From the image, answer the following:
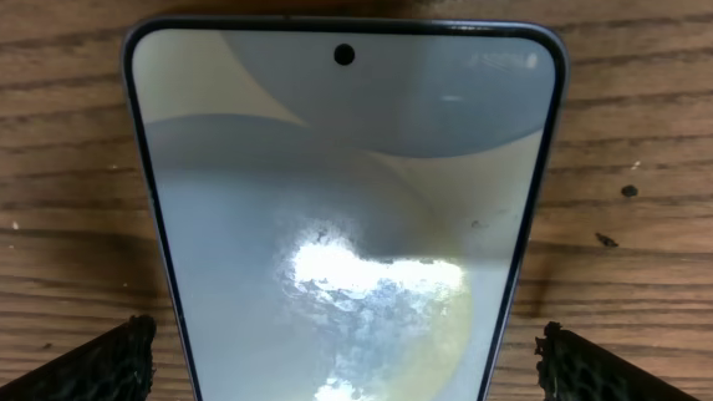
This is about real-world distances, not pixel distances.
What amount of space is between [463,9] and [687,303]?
94 mm

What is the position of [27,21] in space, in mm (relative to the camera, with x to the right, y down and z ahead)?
(-59, -32, 71)

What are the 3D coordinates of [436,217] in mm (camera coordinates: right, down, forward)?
(16, 3, 80)

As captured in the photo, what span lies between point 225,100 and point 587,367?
0.086 metres

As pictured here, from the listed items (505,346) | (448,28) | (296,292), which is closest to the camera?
(448,28)

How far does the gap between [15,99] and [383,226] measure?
76 millimetres

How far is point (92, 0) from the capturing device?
70 millimetres

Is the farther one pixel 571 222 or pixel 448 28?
pixel 571 222

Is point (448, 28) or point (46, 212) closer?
point (448, 28)

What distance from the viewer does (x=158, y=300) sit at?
9.9cm

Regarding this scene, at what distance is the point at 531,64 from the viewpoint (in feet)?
0.219

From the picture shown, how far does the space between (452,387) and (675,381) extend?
6.8cm

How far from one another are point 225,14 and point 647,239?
10.2 centimetres

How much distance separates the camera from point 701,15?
0.072m

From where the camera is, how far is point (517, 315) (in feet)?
0.339

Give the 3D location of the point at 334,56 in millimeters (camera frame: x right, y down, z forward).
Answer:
(-4, -24, 67)

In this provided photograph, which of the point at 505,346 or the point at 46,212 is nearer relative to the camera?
the point at 46,212

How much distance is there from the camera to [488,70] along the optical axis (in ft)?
0.221

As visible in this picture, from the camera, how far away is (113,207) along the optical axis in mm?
88

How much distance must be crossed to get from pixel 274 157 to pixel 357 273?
0.030 meters

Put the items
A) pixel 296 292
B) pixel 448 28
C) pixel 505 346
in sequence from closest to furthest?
pixel 448 28 < pixel 296 292 < pixel 505 346

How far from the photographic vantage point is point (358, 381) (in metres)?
0.101

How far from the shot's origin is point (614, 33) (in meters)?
0.073
